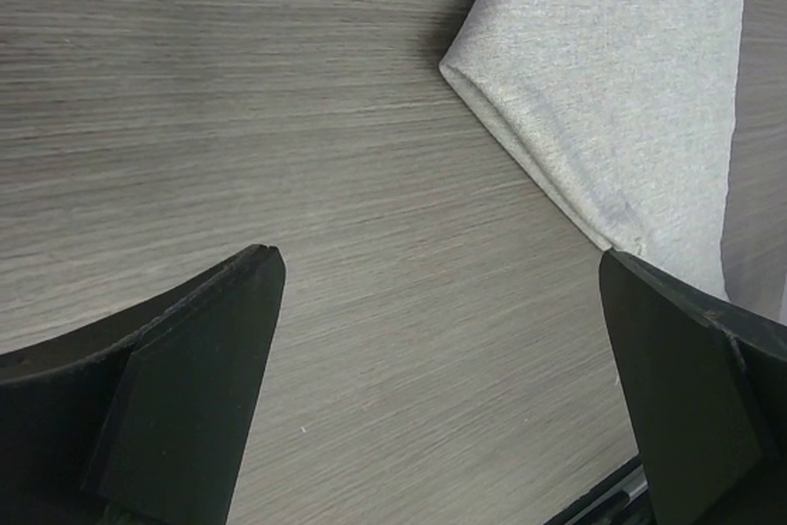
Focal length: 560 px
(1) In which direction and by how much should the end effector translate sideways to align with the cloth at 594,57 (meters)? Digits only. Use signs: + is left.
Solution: -0.095
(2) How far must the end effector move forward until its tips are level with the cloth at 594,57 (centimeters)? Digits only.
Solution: 20.7
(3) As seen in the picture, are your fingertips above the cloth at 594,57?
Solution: no
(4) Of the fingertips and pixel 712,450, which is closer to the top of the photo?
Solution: the fingertips
